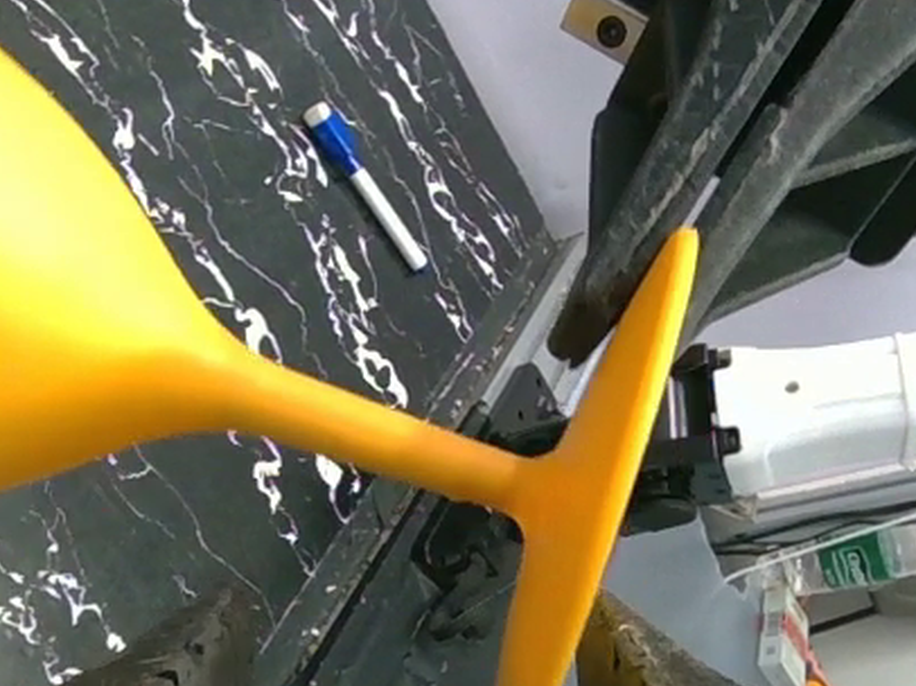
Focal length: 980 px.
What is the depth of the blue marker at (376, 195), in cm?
55.4
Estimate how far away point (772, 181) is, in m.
0.129
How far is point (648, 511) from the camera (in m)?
0.483
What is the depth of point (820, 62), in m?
0.127
